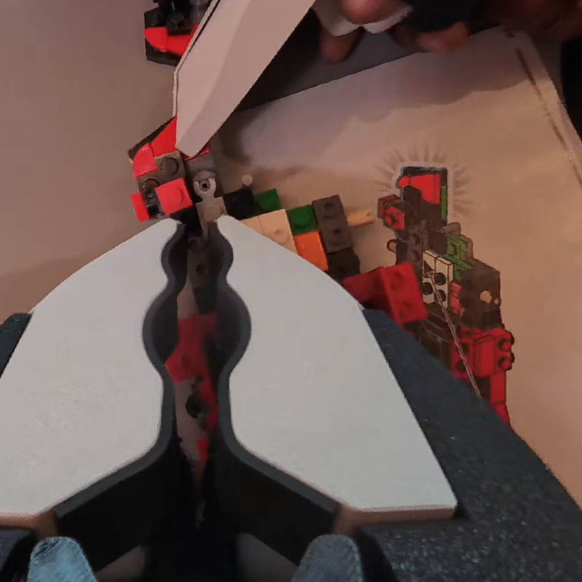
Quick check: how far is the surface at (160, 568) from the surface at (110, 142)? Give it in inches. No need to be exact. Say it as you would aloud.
Five inches
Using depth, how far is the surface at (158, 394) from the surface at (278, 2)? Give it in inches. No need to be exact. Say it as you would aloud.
Four inches
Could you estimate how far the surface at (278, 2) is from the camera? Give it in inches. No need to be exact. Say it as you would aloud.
Five inches
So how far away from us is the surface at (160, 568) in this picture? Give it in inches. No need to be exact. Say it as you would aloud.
Six inches
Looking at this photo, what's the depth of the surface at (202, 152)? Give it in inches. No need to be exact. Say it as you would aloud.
Six inches
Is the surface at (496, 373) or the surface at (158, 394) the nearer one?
The surface at (158, 394)
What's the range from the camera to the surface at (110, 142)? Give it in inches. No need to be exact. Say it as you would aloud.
Seven inches
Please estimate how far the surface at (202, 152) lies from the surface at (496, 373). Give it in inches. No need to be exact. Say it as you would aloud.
Four inches
